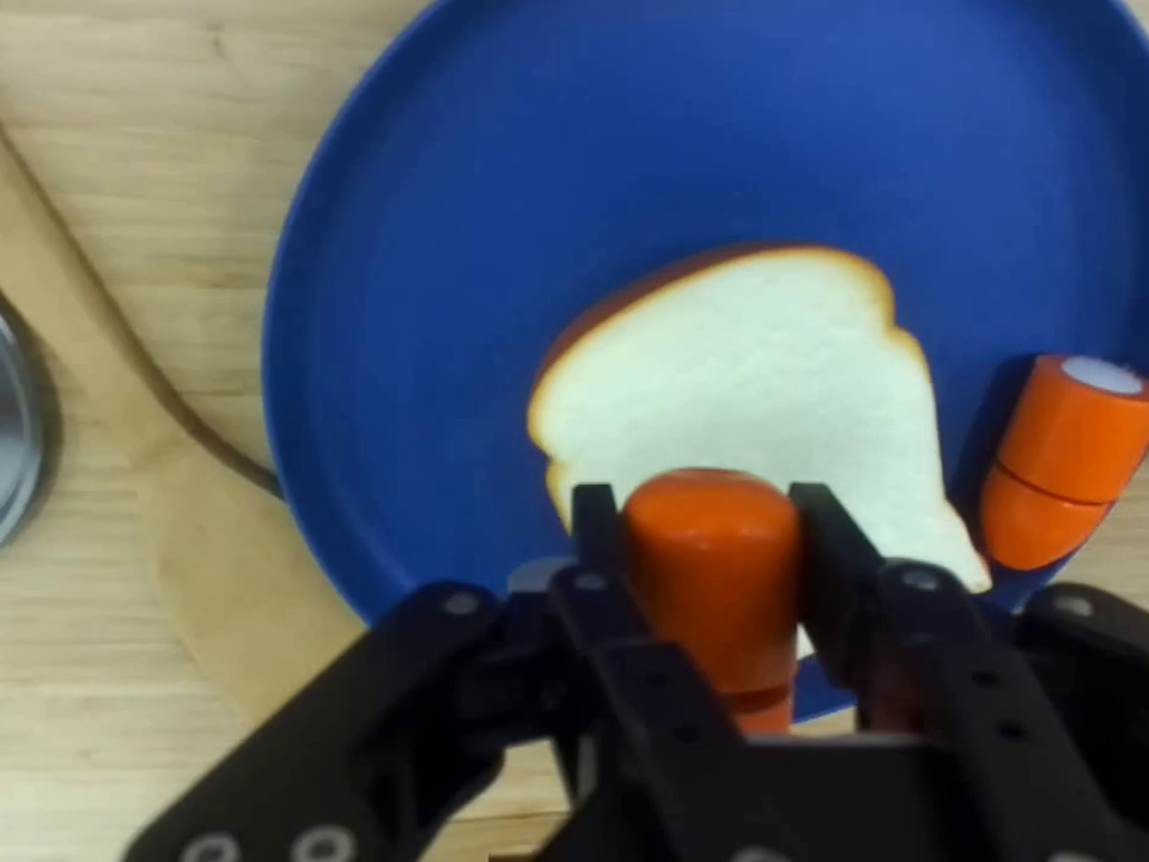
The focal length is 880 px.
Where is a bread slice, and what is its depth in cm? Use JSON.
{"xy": [745, 366], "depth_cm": 23.0}
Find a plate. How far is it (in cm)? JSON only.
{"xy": [575, 139], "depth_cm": 22.0}
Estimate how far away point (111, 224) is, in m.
0.220
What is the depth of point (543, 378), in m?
0.231
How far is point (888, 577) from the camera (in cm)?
13.0
